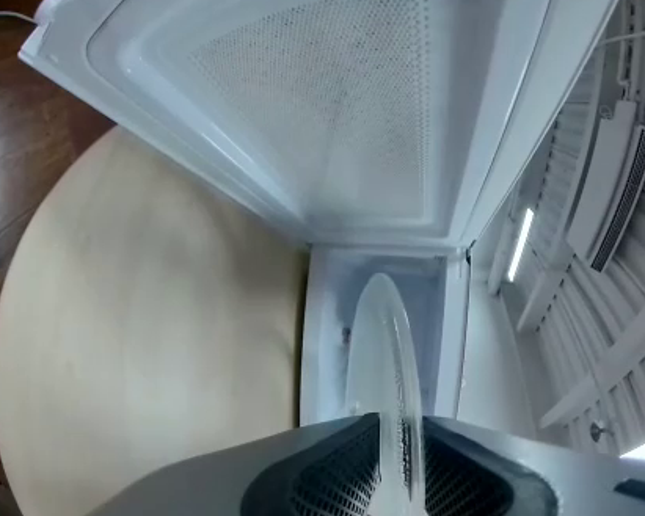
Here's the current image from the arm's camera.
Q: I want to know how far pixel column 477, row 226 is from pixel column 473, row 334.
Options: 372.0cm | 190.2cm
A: 372.0cm
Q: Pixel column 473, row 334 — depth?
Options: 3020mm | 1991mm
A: 3020mm
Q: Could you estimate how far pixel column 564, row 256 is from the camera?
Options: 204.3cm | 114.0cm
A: 204.3cm
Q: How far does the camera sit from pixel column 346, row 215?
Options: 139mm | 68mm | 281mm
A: 281mm
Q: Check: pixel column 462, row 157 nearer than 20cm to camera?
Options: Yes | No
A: Yes
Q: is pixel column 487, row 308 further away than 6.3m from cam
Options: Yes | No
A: No
